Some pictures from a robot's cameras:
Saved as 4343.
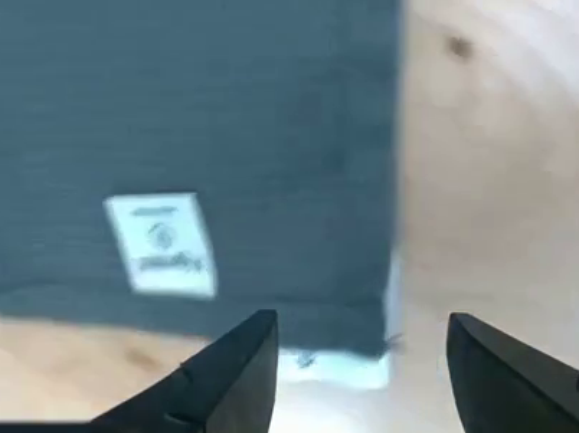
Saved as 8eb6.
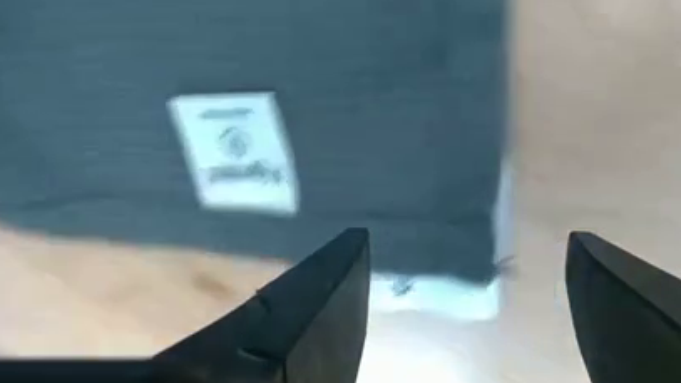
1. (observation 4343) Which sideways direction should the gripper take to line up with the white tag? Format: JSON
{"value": "left"}
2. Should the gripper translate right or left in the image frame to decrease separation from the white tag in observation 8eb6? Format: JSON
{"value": "left"}
